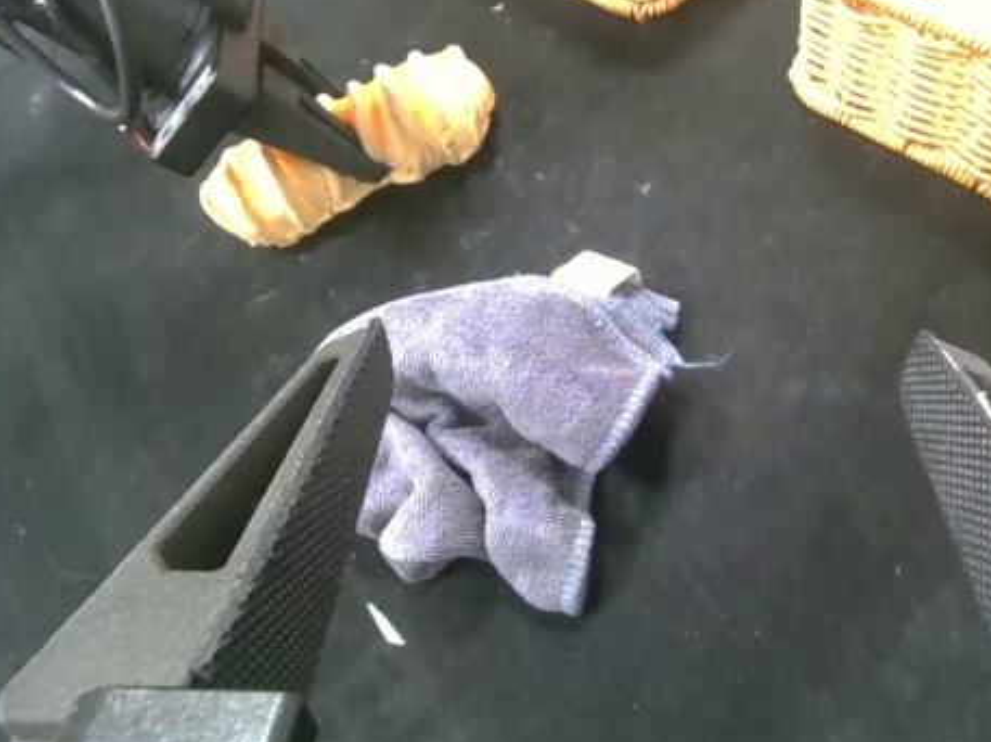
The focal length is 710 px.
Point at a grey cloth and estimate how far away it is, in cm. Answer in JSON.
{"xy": [534, 365], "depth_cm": 22.8}
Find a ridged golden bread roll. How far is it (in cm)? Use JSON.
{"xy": [417, 116], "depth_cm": 31.9}
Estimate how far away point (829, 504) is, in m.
0.238
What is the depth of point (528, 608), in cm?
24.9
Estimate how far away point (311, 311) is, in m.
0.327
